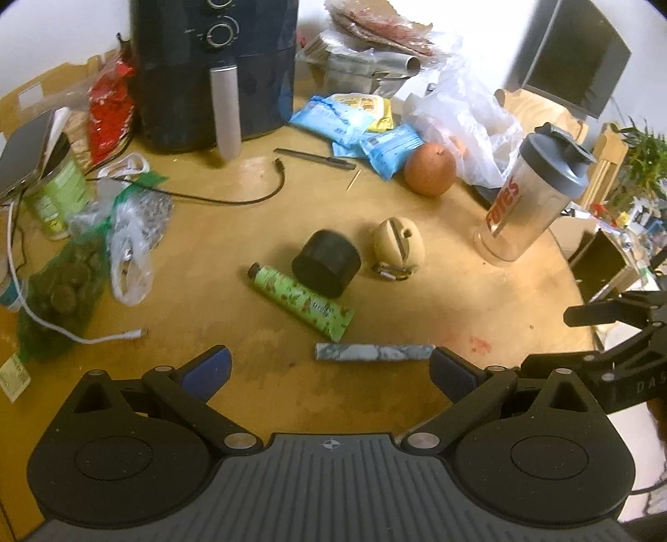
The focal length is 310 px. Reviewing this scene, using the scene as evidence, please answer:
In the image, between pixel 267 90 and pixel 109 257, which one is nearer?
pixel 109 257

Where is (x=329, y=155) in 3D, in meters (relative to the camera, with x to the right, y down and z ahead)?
(-0.001, -0.180, 0.421)

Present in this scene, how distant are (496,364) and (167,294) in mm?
338

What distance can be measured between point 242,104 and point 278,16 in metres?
0.129

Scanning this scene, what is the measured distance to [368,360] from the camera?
26.1 centimetres

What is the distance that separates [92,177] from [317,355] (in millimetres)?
413

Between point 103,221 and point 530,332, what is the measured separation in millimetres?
508

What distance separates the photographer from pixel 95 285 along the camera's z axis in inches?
9.55

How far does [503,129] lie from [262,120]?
15.06 inches

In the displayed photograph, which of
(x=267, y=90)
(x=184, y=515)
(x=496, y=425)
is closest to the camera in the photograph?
(x=184, y=515)

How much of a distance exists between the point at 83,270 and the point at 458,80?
0.528 meters

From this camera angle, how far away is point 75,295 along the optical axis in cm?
21.5

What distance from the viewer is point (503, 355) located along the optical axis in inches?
11.37

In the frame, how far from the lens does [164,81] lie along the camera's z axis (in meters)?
0.284

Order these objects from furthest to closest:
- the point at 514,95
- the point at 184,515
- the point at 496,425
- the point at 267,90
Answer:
the point at 514,95, the point at 267,90, the point at 496,425, the point at 184,515

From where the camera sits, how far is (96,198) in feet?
1.005

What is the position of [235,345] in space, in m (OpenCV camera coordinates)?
(-0.082, 0.055, 0.257)

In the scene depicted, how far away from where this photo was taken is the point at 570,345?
1.009 feet

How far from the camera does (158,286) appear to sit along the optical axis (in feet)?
0.897

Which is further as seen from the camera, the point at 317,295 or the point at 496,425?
the point at 317,295

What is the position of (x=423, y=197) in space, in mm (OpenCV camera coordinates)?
(126, -114, 400)

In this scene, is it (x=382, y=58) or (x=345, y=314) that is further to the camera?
(x=382, y=58)

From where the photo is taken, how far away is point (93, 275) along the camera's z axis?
0.243 meters
